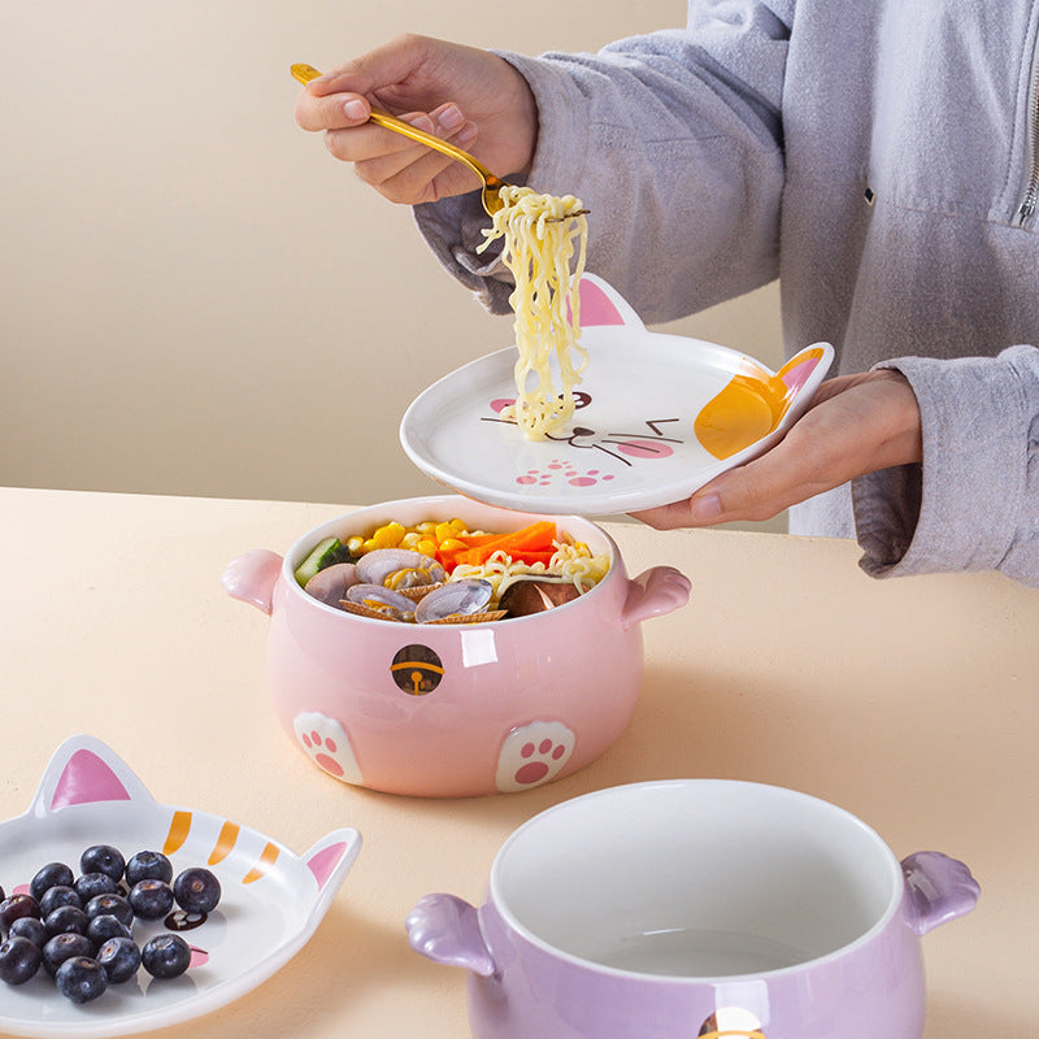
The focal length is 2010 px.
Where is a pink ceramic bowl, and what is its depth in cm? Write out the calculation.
Position in the image: (453, 668)
Opposite edges: (270, 668), (640, 672)
Size in the image = sqrt((640 - 270)**2 + (672 - 668)**2) = 370 px
Physical size ~ 13.4 cm
Distance from the camera = focal length * physical size / size in the image = 2010 * 13.4 / 370 = 72.8 cm
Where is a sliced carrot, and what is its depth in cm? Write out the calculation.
Position in the image: (514, 542)
Opposite edges: (460, 559), (555, 530)
Size in the image = sqrt((555 - 460)**2 + (559 - 530)**2) = 99 px
Physical size ~ 3.8 cm
Distance from the camera = focal length * physical size / size in the image = 2010 * 3.8 / 99 = 77.2 cm
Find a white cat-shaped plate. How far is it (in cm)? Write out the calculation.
Position in the image: (614, 418)
Opposite edges: (404, 450), (817, 387)
Size in the image = sqrt((817 - 404)**2 + (450 - 387)**2) = 418 px
Physical size ~ 16.9 cm
Distance from the camera = focal length * physical size / size in the image = 2010 * 16.9 / 418 = 81.3 cm
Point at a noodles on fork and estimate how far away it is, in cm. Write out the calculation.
Position in the image: (543, 303)
Opposite edges: (538, 194), (548, 433)
Size in the image = sqrt((548 - 538)**2 + (433 - 194)**2) = 239 px
Physical size ~ 10.3 cm
Distance from the camera = focal length * physical size / size in the image = 2010 * 10.3 / 239 = 86.6 cm
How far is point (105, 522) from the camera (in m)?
0.95
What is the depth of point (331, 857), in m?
0.67
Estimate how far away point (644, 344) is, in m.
0.87
